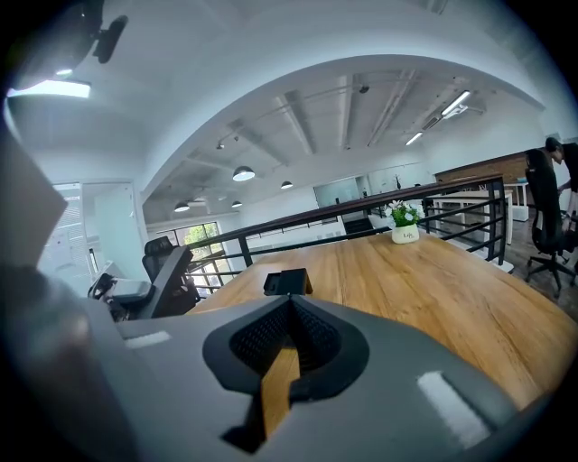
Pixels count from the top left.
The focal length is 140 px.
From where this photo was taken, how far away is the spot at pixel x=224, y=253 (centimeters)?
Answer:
Around 670.6 centimeters
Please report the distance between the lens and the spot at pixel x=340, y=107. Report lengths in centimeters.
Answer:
Around 273.0 centimeters
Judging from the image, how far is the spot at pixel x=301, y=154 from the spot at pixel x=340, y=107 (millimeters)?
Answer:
Around 2628 millimeters
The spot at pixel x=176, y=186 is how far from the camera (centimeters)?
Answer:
Around 391.3 centimeters
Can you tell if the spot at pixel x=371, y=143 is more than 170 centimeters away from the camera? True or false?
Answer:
True
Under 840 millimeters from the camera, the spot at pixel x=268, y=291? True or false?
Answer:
True
